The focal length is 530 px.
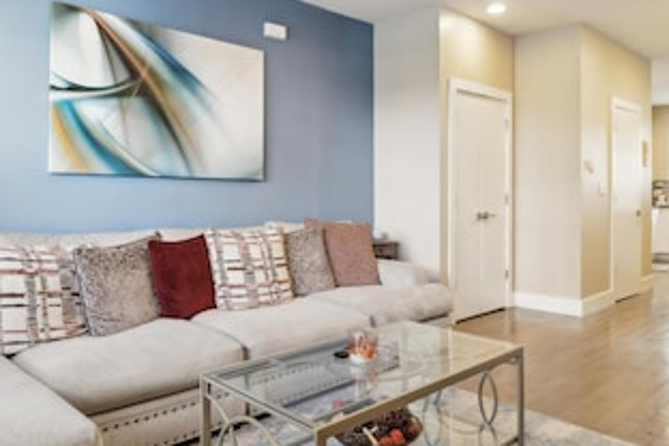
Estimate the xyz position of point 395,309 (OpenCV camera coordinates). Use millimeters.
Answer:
(354, 513, 3278)

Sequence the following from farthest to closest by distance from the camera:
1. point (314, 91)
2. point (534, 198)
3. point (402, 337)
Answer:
point (534, 198) > point (314, 91) > point (402, 337)

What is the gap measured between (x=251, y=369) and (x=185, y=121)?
1939 millimetres

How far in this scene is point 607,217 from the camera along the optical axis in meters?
5.41

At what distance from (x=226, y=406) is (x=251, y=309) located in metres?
0.67

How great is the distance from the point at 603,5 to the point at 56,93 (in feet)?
13.6

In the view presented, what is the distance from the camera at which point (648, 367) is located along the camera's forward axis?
350cm

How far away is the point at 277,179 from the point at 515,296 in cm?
271

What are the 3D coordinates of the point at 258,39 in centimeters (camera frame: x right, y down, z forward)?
(-57, -135, 381)

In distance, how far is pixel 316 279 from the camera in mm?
3455

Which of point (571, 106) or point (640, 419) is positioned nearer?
point (640, 419)

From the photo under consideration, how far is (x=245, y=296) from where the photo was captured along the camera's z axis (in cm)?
300

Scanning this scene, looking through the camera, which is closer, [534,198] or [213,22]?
[213,22]

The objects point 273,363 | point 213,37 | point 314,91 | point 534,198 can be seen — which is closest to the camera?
point 273,363

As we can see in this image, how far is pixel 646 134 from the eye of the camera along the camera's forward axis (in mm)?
6205

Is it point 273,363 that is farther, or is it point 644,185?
point 644,185

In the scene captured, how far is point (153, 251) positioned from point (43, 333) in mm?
674

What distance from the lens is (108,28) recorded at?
299cm

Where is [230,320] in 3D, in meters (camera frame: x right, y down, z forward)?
(-0.53, 0.48, 2.69)

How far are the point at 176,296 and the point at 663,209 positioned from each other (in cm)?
851

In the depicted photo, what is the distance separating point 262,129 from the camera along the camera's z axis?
12.5ft

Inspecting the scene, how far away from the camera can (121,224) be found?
315 centimetres

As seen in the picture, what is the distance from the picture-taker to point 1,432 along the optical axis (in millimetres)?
1405
